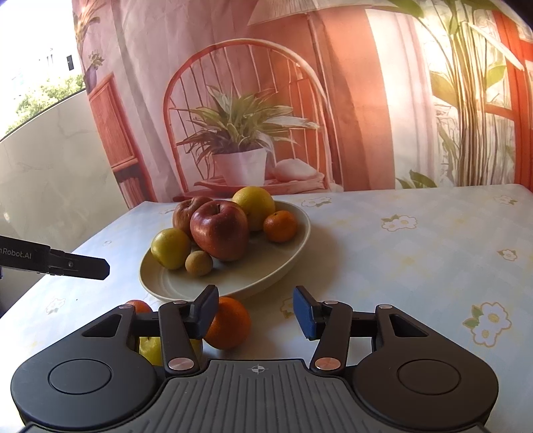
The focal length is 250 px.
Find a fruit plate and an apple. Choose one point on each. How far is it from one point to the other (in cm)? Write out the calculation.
Fruit plate: at (265, 262), depth ≈ 24.8 cm
Apple: at (219, 224), depth ≈ 23.3 cm
Difference in the image plane ≈ 5.8 cm
Depth difference = 24.8 - 23.3 = 1.5 cm
Total distance = √(difference in the image plane² + depth difference²) = √(5.8² + 1.5²) = 6.0 cm
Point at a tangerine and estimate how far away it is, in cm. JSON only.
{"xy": [230, 326], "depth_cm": 14.5}
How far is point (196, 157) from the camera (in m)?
0.58
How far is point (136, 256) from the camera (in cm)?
34.6
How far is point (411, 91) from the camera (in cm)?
32.2
